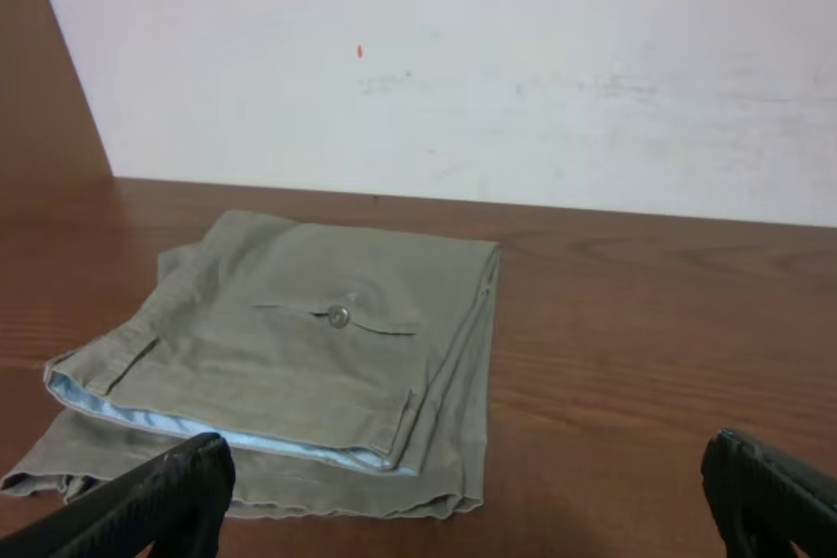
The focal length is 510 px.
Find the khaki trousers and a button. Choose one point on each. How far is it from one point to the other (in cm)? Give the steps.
Khaki trousers: at (306, 349), depth: about 33.2 cm
Button: at (338, 316), depth: about 36.7 cm
Offset across the image: about 2.3 cm
Depth offset = 36.7 - 33.2 = 3.5 cm
Total distance = sqrt(offset across the image^2 + depth offset^2) = sqrt(2.3^2 + 3.5^2) = 4.2 cm
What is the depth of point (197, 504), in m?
0.084
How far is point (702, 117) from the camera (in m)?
0.531
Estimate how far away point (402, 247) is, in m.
0.461
